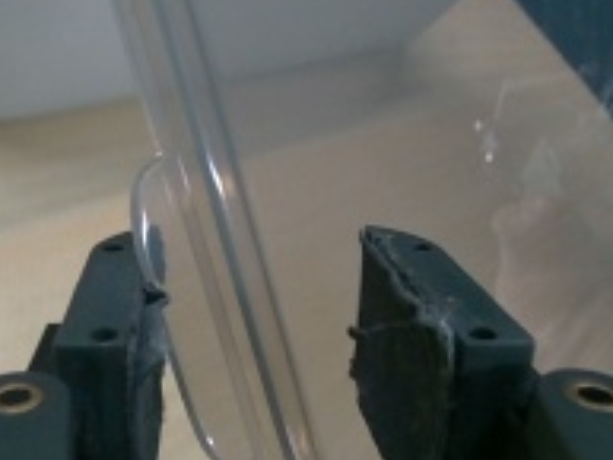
- depth of the spot at pixel column 157, row 277
- About 9.3 cm
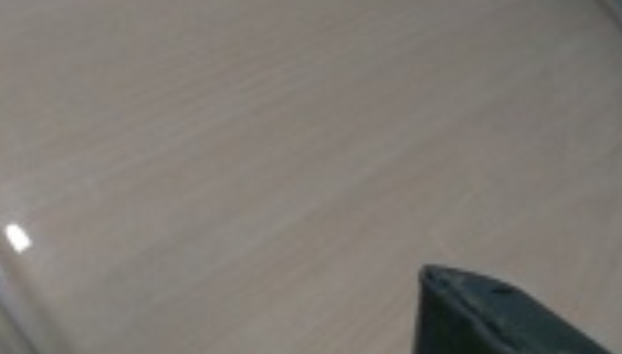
- depth of the spot at pixel column 291, row 320
- About 16.9 cm
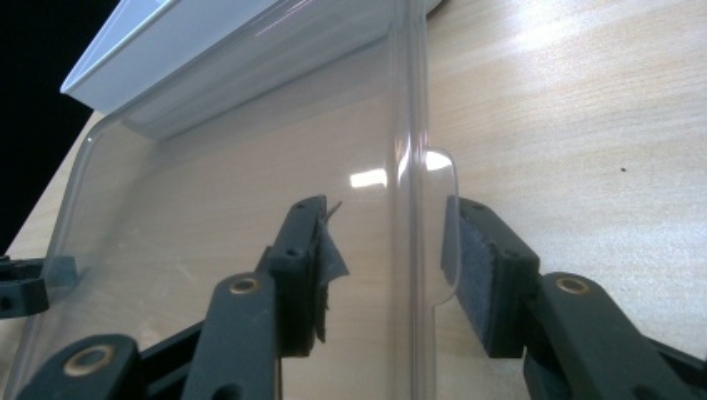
- depth of the spot at pixel column 376, row 147
- About 17.8 cm
